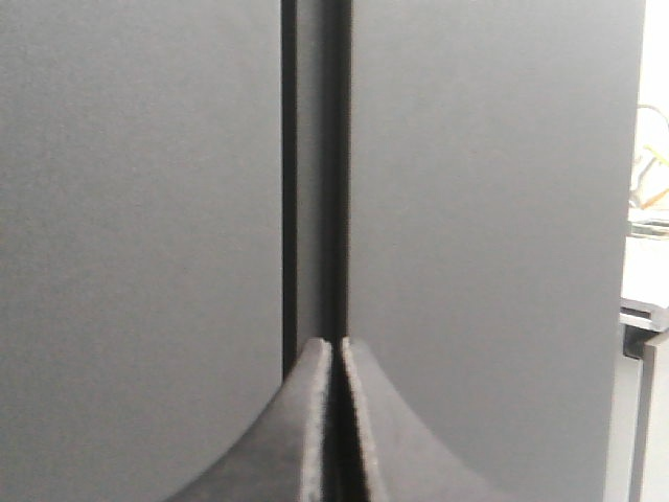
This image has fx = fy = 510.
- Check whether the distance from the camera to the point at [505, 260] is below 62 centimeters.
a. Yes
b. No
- a
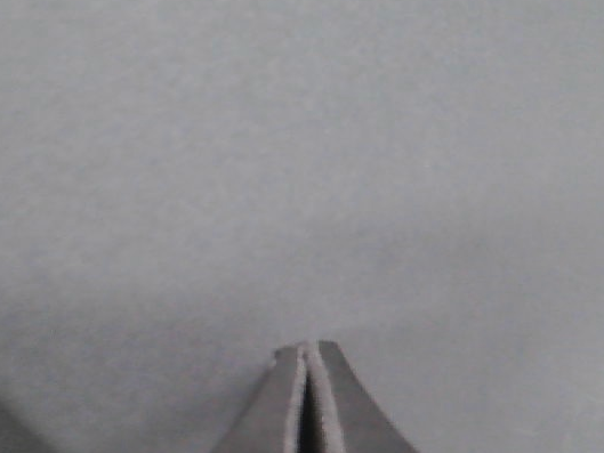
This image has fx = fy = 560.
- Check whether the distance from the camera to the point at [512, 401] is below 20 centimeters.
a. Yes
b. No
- a
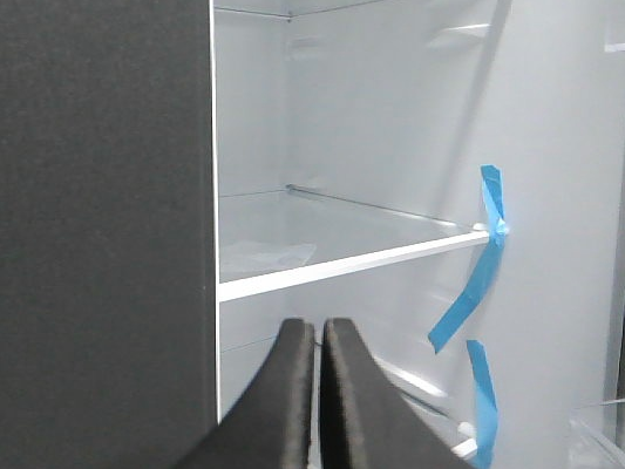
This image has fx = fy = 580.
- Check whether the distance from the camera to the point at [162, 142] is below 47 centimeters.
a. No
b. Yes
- b
